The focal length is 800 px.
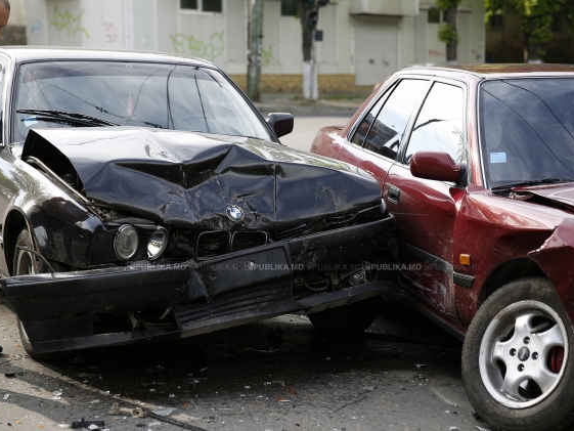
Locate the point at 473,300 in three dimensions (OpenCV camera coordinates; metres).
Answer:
(0.89, 0.41, 3.82)

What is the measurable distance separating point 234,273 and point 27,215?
1.13 metres

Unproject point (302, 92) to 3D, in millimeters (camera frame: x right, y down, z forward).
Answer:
(619, -4941, 32338)

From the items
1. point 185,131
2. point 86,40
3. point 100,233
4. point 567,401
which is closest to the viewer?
point 567,401

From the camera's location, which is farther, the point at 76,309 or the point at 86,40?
the point at 86,40

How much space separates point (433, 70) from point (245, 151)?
4.97ft

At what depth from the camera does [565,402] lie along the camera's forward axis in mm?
3067

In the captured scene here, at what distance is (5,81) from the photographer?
17.2 ft

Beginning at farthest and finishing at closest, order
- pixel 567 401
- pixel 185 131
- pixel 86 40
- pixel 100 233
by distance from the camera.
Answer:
pixel 86 40
pixel 185 131
pixel 100 233
pixel 567 401

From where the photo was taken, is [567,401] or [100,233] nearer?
[567,401]

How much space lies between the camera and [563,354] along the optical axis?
3195 mm

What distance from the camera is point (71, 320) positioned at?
144 inches

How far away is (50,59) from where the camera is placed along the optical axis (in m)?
5.38

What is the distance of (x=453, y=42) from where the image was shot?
105 feet

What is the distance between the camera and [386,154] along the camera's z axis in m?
5.08

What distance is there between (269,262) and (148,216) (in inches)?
24.2

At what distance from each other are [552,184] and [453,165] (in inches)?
19.2

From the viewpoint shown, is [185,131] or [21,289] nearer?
[21,289]

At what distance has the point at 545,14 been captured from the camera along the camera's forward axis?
32.3m

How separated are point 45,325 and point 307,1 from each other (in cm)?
2139

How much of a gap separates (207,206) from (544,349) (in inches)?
67.2

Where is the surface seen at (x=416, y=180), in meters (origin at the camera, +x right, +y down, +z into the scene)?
(0.72, -0.19, 4.46)

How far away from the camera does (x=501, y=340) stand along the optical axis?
346cm
